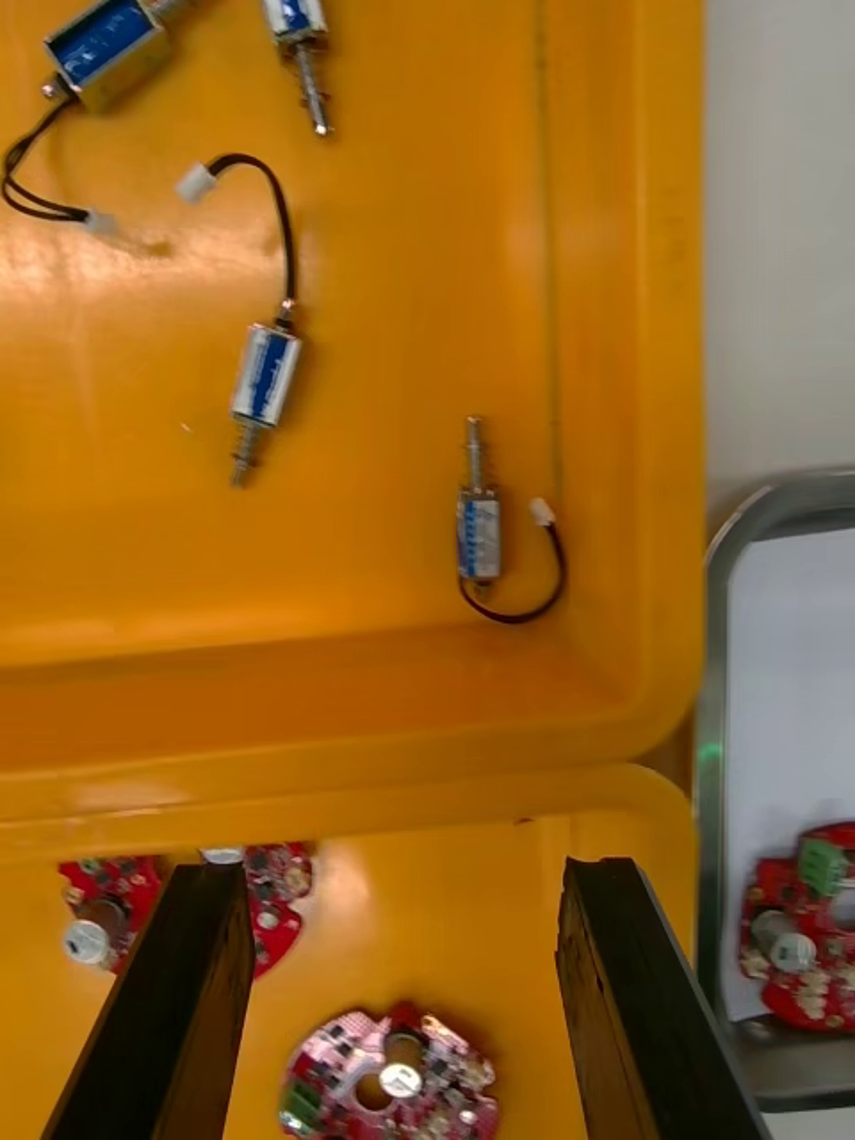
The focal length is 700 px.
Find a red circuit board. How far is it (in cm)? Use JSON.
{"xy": [806, 893], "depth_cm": 27.5}
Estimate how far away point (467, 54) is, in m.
0.204
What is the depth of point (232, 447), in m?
0.231
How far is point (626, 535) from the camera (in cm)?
18.3
